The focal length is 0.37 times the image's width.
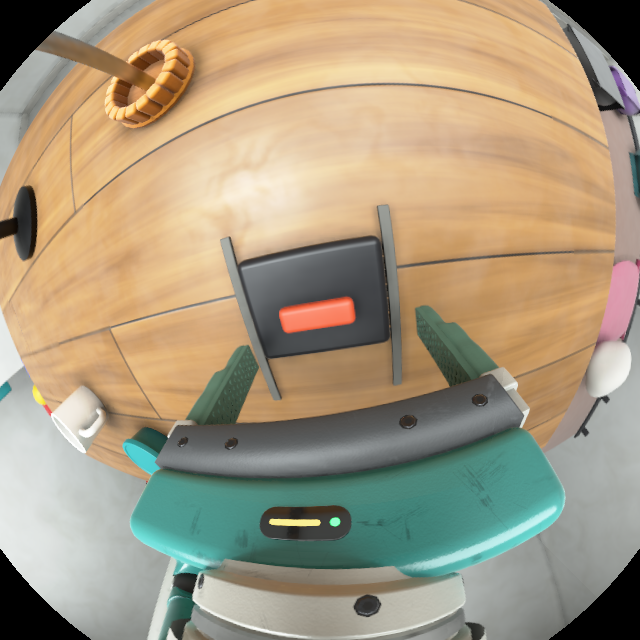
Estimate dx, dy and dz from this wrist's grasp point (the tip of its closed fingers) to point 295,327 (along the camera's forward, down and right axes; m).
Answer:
(0.005, -0.008, -0.024)

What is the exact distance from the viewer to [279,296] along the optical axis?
0.16 metres

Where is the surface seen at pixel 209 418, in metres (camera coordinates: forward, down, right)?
(0.095, 0.045, -0.051)

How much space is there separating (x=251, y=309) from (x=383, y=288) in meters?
0.09

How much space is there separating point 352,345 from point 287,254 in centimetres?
8.0

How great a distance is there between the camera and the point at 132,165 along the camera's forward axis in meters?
0.13

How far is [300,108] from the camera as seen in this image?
0.378ft

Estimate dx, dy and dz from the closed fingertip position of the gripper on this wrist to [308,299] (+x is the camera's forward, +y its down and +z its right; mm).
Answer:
(7, -27, -16)

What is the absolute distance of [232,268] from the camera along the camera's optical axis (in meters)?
0.16

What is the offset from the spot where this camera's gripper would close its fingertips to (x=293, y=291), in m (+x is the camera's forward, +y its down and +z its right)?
(0.005, -0.032, -0.026)

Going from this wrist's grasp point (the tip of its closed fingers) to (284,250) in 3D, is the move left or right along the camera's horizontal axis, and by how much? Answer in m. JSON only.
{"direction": "left", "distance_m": 0.032}

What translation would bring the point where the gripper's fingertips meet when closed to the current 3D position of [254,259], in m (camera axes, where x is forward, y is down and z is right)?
(-0.001, -0.053, -0.052)

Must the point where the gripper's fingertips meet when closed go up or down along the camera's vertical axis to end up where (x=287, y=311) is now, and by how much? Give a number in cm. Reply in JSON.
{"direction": "up", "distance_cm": 1.8}

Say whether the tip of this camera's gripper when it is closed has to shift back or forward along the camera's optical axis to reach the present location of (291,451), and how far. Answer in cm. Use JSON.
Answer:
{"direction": "back", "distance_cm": 9.8}

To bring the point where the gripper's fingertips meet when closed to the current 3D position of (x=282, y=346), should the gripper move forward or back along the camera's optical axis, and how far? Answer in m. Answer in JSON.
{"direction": "forward", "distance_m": 0.023}

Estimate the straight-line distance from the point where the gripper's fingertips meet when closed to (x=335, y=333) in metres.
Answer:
0.02

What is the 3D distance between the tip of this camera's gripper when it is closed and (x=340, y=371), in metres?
0.06

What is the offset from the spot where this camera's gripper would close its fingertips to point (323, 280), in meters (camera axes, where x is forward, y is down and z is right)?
(0.001, -0.039, -0.006)

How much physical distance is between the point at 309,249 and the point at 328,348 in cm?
7.3

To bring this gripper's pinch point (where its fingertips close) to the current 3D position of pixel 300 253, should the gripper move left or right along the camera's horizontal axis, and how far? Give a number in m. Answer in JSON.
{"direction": "left", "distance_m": 0.020}
